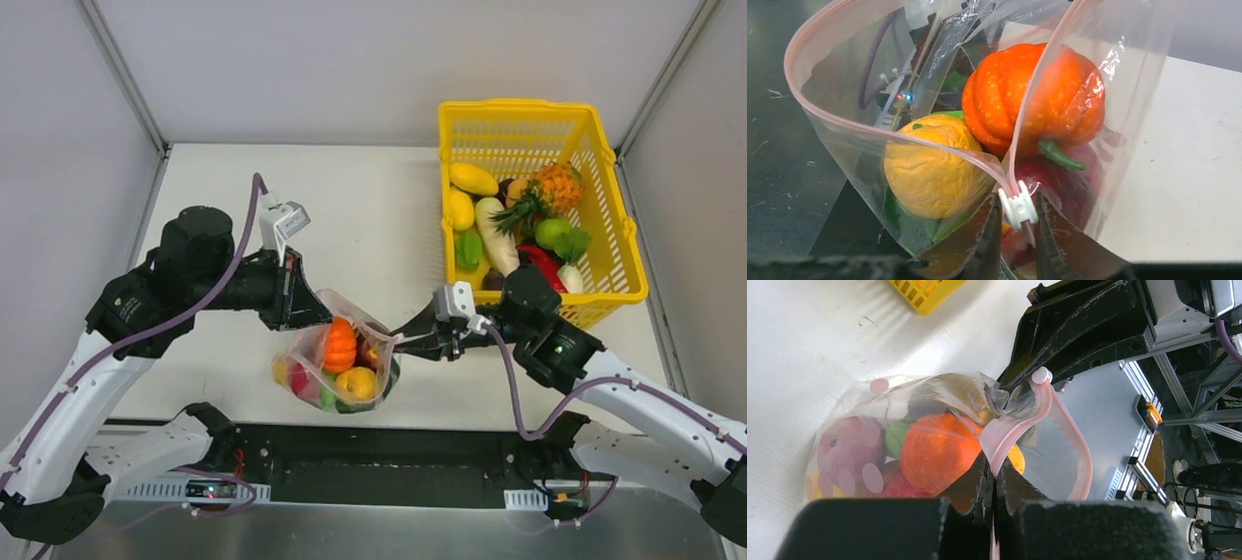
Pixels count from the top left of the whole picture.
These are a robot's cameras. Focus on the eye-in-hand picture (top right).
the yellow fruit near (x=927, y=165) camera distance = 17.6 centimetres
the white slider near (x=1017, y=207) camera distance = 13.4 centimetres
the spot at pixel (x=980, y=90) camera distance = 18.4 centimetres
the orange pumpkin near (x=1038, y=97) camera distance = 16.7 centimetres
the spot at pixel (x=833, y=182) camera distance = 43.3 centimetres
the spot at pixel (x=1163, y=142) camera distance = 53.4 centimetres
